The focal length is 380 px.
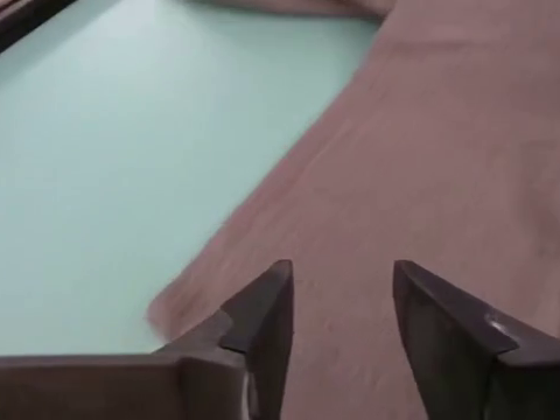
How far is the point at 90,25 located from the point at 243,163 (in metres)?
0.200

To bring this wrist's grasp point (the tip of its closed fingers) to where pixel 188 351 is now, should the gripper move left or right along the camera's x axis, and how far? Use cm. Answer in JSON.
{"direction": "left", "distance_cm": 3.2}

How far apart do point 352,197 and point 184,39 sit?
195 millimetres

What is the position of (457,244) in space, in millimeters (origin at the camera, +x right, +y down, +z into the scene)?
(79, 15, 161)

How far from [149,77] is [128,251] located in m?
0.135

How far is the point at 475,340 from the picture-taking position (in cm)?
6.0

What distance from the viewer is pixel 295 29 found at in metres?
0.283

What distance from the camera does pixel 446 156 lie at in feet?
0.602

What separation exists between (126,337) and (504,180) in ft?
0.618

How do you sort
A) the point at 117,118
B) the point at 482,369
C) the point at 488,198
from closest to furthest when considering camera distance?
the point at 482,369 → the point at 488,198 → the point at 117,118

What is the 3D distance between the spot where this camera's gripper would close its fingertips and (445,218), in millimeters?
85

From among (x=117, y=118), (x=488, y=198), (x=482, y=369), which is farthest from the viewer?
(x=117, y=118)

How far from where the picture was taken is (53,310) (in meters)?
0.180

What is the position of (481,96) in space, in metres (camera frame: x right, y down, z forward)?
(0.109, -0.061, 0.196)

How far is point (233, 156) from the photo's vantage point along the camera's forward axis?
222mm

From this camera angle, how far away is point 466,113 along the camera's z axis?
7.63 inches

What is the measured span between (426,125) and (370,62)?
5.7cm

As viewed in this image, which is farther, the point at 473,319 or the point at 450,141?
the point at 450,141

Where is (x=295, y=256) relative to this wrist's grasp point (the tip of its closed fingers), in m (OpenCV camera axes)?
(-0.011, 0.000, 0.061)

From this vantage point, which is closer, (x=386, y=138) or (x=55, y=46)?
(x=386, y=138)

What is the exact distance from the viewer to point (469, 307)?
72mm

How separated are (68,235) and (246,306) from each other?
0.538 ft

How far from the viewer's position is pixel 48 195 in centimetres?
21.8

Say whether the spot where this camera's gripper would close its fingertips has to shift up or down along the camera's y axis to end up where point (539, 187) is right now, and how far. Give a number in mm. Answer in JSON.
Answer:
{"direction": "up", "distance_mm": 31}

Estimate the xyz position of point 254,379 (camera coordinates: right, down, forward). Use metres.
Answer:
(-0.004, 0.028, 0.063)

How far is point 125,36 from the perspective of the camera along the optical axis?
0.978 feet

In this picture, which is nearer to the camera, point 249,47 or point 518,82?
point 518,82
